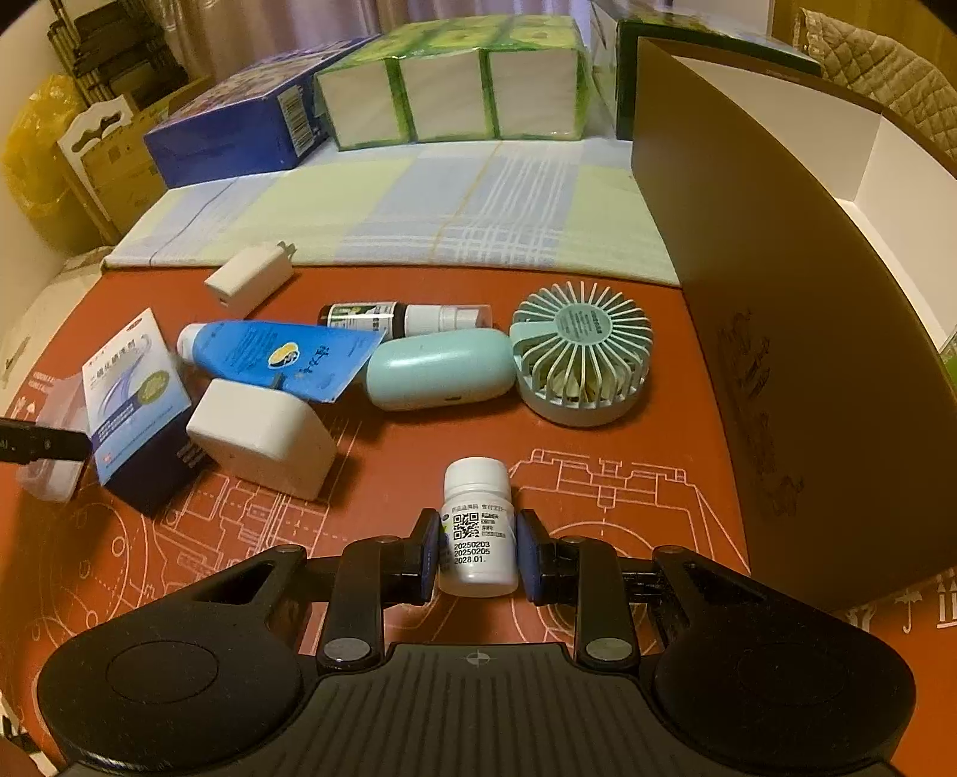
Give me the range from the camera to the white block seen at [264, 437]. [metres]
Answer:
roughly 0.150 metres
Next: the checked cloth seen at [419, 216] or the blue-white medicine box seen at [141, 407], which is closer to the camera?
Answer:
the blue-white medicine box
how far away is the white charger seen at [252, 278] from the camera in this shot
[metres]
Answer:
roughly 0.253 metres
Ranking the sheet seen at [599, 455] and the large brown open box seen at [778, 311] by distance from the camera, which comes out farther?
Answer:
the sheet
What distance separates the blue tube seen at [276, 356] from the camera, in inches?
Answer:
roughly 8.1 inches
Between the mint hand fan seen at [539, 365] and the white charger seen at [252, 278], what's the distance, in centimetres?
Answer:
roughly 19.7 centimetres
